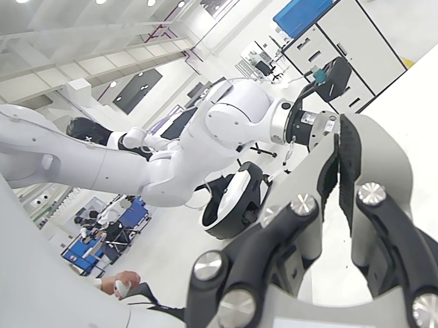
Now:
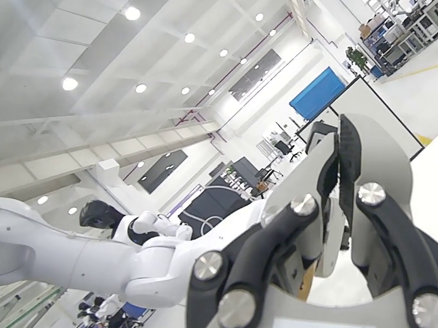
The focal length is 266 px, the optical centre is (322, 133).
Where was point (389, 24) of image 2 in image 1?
out of view
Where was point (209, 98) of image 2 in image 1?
[179, 11]
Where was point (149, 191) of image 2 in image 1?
[126, 112]
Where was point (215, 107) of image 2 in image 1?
[186, 21]
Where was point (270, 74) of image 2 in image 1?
out of view
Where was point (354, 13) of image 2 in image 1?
out of view
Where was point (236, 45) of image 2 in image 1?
out of view
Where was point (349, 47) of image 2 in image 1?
out of view
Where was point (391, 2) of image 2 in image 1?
out of view
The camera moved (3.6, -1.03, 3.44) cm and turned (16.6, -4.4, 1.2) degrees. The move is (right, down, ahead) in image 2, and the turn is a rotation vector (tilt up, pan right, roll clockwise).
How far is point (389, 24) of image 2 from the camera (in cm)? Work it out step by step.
Same point in image 1: out of view, so can't triangulate
Estimated depth ≈ 585.7 cm
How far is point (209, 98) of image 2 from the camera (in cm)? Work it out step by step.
Same point in image 1: (179, 11)
Lens distortion: too large to triangulate
Estimated depth ≈ 629.9 cm
